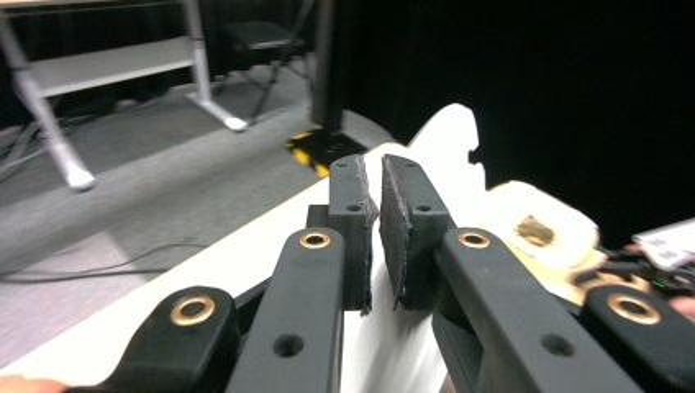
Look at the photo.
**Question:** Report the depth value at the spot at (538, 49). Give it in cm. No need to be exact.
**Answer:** 108 cm

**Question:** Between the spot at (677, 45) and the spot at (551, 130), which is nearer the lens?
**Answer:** The spot at (677, 45)

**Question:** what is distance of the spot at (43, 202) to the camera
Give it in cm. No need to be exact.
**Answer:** 142 cm

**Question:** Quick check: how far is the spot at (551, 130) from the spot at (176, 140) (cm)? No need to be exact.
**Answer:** 170 cm

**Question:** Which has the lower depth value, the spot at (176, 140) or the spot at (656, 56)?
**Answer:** The spot at (656, 56)

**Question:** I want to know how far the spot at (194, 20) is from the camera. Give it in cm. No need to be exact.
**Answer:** 181 cm

